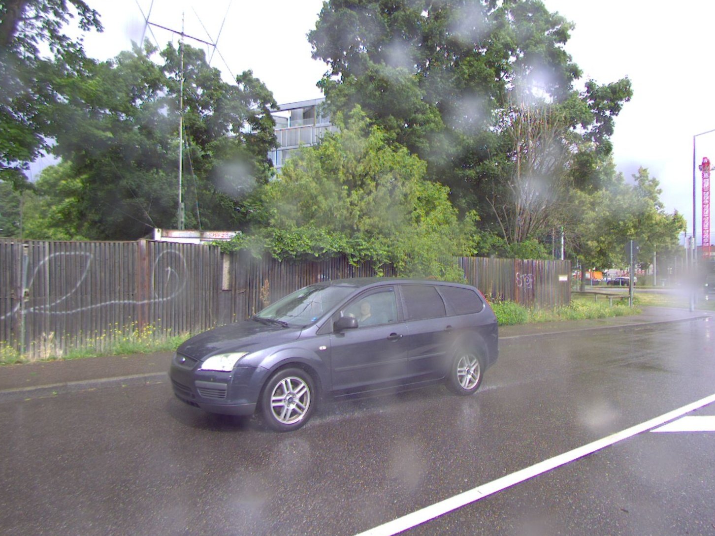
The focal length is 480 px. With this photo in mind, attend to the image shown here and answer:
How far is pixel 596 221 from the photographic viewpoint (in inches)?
1389

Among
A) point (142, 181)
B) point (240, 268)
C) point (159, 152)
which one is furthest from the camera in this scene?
point (159, 152)

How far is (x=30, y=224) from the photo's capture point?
129ft

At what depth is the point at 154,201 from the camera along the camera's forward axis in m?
25.8

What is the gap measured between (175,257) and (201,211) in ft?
61.6

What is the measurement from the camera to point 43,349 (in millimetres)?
8215

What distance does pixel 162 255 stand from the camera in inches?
378

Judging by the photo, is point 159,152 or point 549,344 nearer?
point 549,344

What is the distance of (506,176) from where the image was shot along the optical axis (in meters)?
18.8

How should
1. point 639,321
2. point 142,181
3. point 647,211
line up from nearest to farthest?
point 639,321 → point 142,181 → point 647,211

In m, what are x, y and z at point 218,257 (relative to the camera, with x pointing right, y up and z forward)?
(-2.97, 0.21, 10.28)

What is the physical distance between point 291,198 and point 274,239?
4961 mm

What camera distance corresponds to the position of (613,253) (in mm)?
40230

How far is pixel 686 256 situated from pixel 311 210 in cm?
1887

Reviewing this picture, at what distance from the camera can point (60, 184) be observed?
130ft

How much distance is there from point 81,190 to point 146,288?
20847 millimetres

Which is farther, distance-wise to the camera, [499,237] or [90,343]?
[499,237]

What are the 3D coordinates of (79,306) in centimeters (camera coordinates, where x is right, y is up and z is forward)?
(-505, -67, 869)

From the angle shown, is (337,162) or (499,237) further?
(499,237)

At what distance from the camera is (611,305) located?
19.2 m

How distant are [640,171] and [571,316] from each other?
22.7m

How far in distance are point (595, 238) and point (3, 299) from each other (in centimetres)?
3625

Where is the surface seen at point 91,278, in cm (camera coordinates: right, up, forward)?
(-490, -19, 884)
